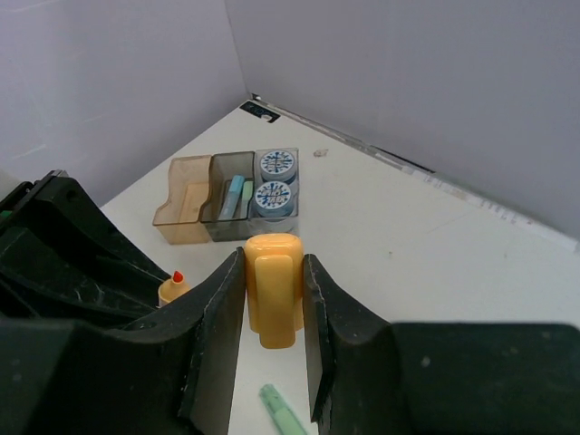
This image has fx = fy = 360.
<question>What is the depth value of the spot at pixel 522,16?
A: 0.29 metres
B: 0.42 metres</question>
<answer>B</answer>
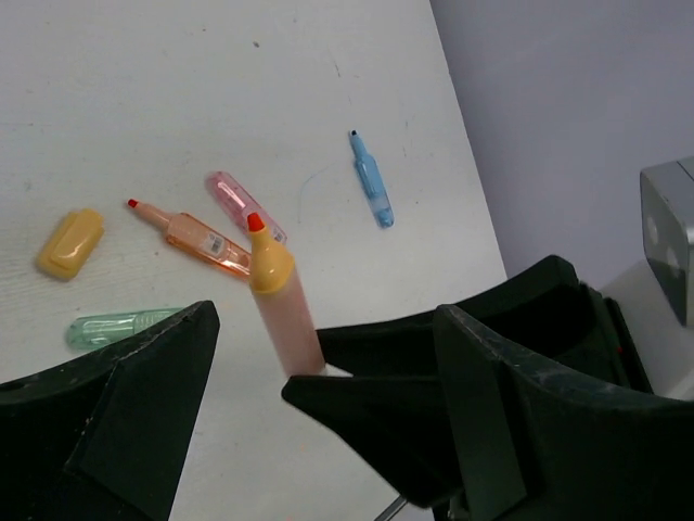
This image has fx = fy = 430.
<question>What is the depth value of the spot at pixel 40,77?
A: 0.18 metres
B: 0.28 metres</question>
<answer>B</answer>
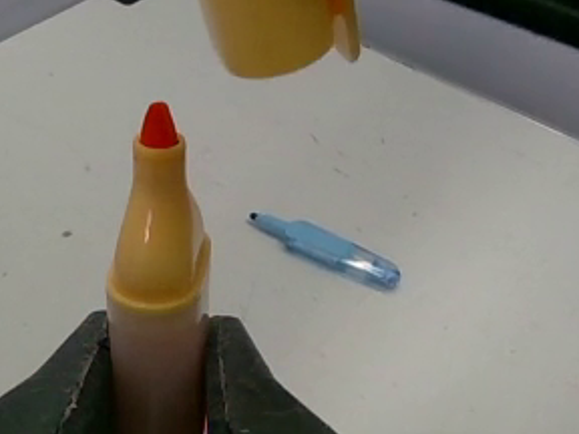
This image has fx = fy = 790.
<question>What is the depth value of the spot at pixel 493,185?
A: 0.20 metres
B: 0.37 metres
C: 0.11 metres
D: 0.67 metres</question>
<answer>D</answer>
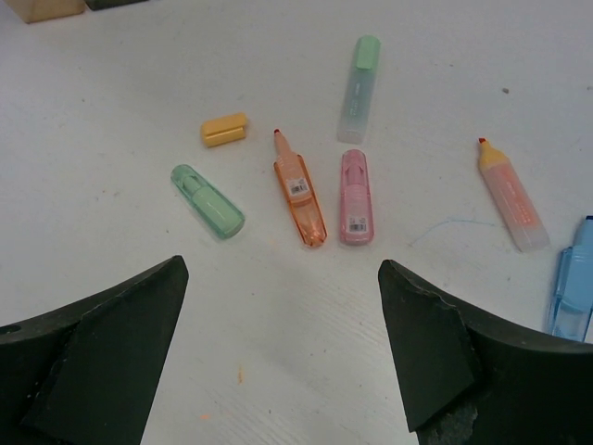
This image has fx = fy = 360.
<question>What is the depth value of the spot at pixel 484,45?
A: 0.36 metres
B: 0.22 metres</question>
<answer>A</answer>
